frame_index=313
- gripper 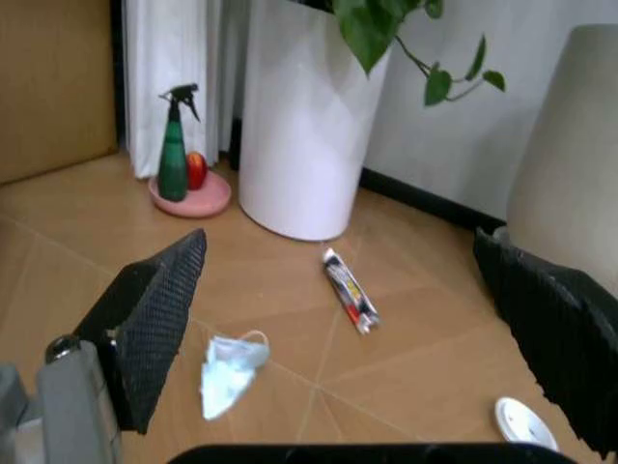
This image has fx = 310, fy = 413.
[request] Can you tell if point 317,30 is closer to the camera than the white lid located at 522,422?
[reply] no
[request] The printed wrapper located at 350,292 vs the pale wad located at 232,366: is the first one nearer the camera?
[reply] no
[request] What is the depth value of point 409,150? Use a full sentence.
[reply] Along the camera's viewing axis, point 409,150 is 117.0 cm out.
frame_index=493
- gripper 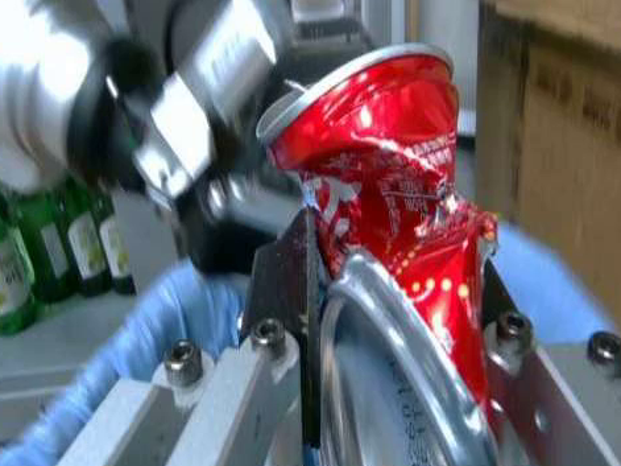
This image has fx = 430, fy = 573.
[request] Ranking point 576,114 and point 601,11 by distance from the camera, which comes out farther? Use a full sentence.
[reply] When point 576,114 and point 601,11 are compared by camera distance, the farther is point 576,114.
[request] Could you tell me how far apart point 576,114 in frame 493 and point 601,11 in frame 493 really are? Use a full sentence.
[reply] The 3D distance between point 576,114 in frame 493 and point 601,11 in frame 493 comes to 12.2 cm.
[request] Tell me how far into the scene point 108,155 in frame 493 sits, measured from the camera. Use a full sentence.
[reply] The camera is separated from point 108,155 in frame 493 by 21.4 cm.
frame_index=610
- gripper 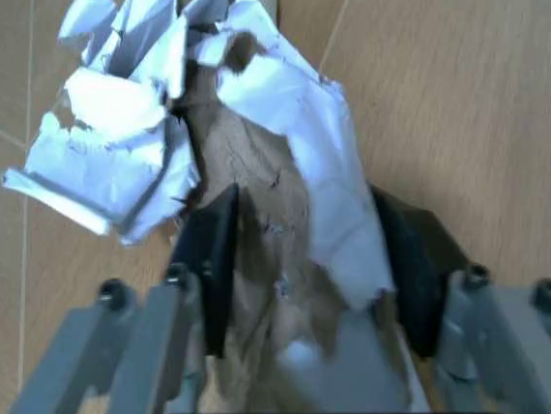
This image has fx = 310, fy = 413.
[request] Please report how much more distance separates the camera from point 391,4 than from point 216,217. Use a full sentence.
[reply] Relative to point 216,217, point 391,4 is further back by 7.2 cm.
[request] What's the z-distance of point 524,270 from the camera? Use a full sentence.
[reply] From where the picture was taken, point 524,270 is about 12.6 cm away.
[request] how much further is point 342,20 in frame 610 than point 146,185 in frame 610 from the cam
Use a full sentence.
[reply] Point 342,20 in frame 610 sits deeper in the scene than point 146,185 in frame 610, by 6.8 cm.
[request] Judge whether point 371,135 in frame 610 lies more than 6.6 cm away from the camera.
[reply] yes
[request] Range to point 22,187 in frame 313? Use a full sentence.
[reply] Seen from the camera, point 22,187 in frame 313 lies at a depth of 73.5 cm.
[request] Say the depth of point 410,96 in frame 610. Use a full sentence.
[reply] The depth of point 410,96 in frame 610 is 15.9 cm.
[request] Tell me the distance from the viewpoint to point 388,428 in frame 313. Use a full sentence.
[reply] The depth of point 388,428 in frame 313 is 48.6 cm.
